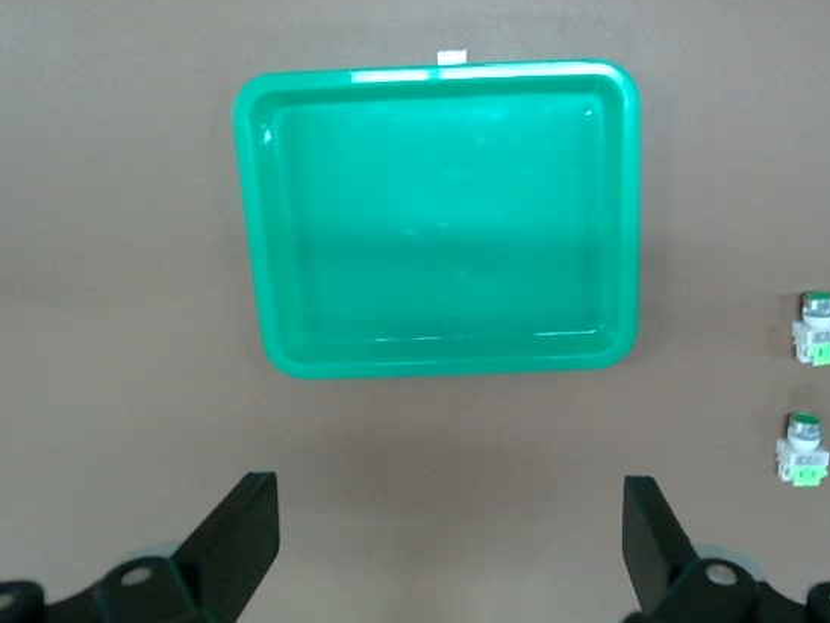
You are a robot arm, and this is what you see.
From the current fingertip position, the green tray at [441, 73] is reached by moving 1.1 inches left, 7.4 inches up and 12.7 inches forward.
